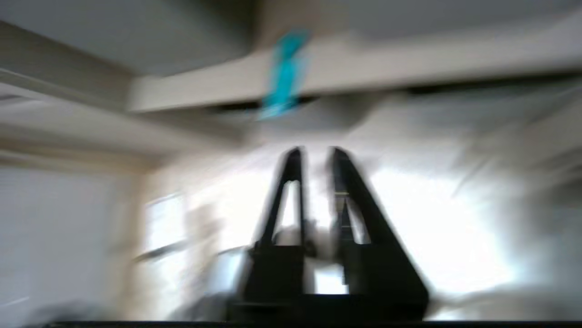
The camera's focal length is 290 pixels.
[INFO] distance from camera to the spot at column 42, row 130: 30.2in
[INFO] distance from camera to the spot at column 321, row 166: 34.9in
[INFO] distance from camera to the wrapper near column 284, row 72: 17.0in
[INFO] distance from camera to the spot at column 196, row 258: 42.4in
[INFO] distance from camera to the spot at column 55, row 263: 36.3in
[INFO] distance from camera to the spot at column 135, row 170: 45.1in
